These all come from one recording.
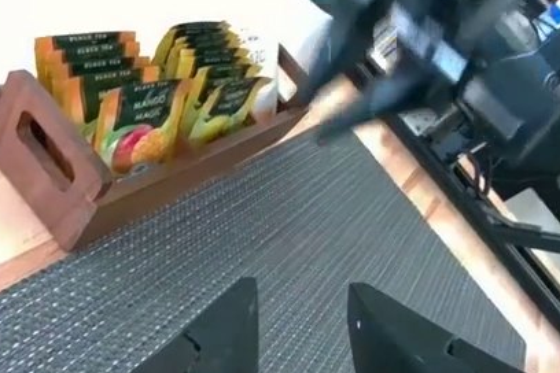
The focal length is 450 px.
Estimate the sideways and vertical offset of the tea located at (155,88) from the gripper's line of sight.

0.071 metres left, then 0.042 metres up

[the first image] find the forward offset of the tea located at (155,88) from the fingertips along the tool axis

roughly 0.150 metres

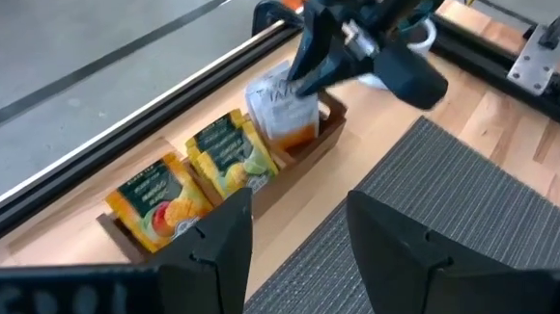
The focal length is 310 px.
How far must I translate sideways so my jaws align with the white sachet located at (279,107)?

0.008 metres left

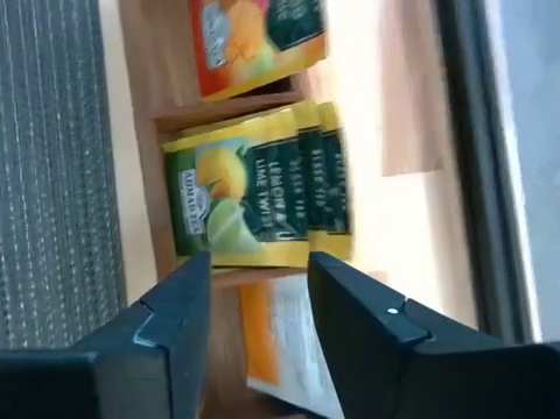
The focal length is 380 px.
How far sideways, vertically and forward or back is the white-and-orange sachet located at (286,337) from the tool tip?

0.017 metres right, then 0.069 metres down, then 0.056 metres forward

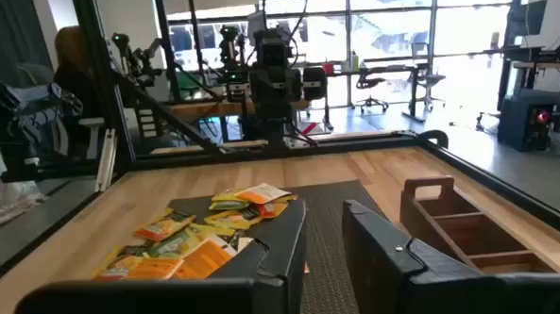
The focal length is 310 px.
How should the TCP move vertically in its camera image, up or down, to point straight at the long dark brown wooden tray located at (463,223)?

down

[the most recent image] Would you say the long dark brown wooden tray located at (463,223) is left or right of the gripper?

right

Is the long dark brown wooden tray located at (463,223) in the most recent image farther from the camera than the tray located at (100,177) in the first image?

yes

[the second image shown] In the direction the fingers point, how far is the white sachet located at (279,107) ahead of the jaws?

roughly 0.221 metres

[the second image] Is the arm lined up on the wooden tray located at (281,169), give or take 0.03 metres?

no

